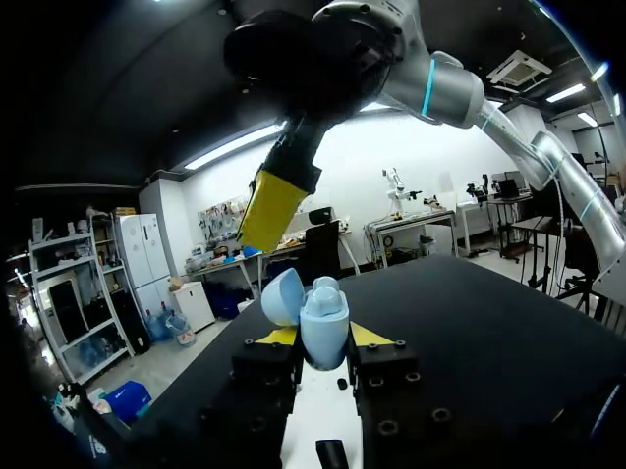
more distant: the case seen at (323, 328) or the spot at pixel (295, 230) - The spot at pixel (295, 230)
measured depth of the spot at pixel (155, 187) - 291 centimeters
camera depth of the spot at pixel (191, 241) - 347 centimeters
